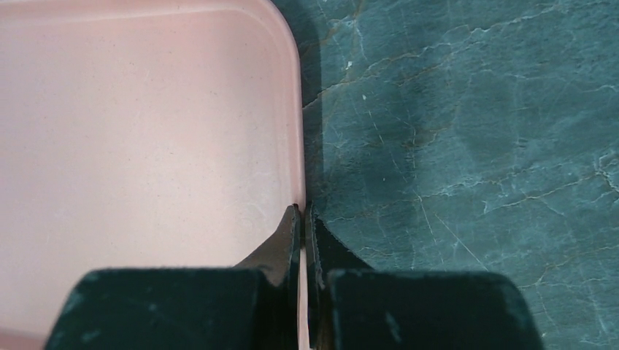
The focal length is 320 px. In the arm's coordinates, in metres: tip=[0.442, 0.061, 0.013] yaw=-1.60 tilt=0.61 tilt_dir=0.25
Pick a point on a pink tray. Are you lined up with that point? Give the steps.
Pink tray: at (151, 140)
Going straight down, the gripper lands at: (305, 209)
Error right in the image ≈ -0.075 m
Error up in the image ≈ 0.032 m
Image right, in the arm's axes = (cos(yaw), sin(yaw)) = (cos(-1.60), sin(-1.60)) = (-0.029, -1.000)
Image up, in the arm's axes = (-sin(yaw), cos(yaw)) = (1.000, -0.029)
Move = error right × image right + error up × image up = -0.075 × (-0.029, -1.000) + 0.032 × (1.000, -0.029) = (0.034, 0.074) m
Goal = tip + move = (0.442, 0.061) + (0.034, 0.074) = (0.476, 0.135) m
Length of the move = √(0.034² + 0.074²) = 0.081 m
Lined up (within 0.02 m)? 0.081 ≥ 0.02, so no
